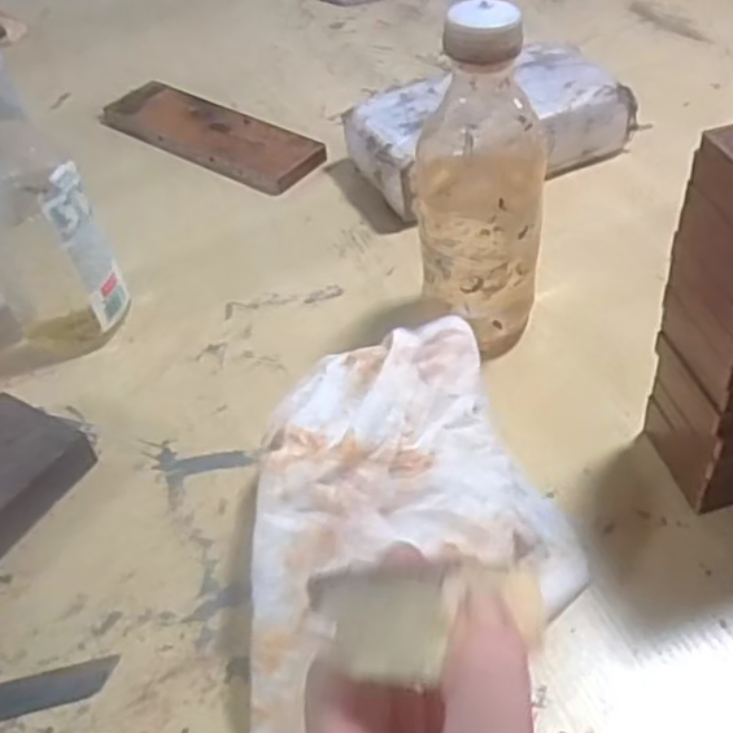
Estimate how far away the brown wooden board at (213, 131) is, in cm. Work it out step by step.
Opposite edges: (119, 98), (309, 174)
Actual size ≈ 17.7 cm
Apparent size = √((309 - 119)² + (174 - 98)²) = 205 px
Focal length ≈ 830 px
Distance from the camera = focal length · actual size / apparent size = 830 · 17.7 / 205 = 71.7 cm
